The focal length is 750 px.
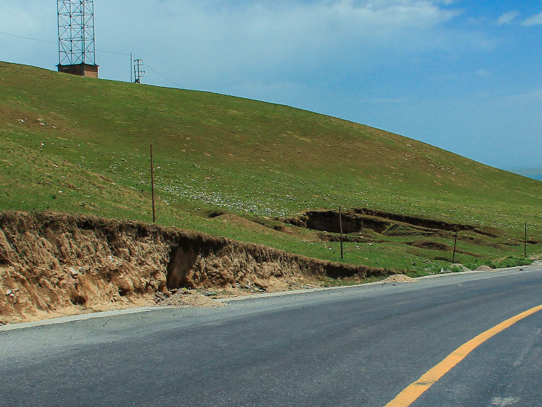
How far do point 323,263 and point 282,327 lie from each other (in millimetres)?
12695

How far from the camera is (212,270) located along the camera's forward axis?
720 inches

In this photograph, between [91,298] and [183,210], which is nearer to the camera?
[91,298]

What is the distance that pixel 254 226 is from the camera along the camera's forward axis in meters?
32.8

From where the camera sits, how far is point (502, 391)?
6120 millimetres

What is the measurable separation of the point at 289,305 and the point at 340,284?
25.4 feet

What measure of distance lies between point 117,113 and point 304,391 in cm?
6731

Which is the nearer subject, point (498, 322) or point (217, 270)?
point (498, 322)

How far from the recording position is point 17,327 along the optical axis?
10.7 meters

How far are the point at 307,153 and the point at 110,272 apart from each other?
56.4 m

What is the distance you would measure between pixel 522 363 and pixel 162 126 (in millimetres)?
64023

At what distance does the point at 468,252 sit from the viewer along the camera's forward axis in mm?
39051

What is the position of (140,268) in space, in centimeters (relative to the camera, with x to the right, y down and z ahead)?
(-272, 142, 1637)

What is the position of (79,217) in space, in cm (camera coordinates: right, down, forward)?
(-371, 31, 1529)

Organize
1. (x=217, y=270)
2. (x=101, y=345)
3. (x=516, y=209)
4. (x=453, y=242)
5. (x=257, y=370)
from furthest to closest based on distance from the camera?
(x=516, y=209) → (x=453, y=242) → (x=217, y=270) → (x=101, y=345) → (x=257, y=370)

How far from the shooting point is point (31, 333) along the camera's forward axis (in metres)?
9.91

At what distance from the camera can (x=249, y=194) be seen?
46.0 m

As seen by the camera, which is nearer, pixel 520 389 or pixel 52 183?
pixel 520 389

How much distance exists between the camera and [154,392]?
6097 millimetres

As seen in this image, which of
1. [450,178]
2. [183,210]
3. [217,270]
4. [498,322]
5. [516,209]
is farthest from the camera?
[450,178]

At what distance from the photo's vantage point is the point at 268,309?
1277 centimetres

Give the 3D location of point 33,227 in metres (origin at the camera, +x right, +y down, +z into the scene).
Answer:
(-4.26, 0.46, 14.22)

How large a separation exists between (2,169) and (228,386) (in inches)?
639
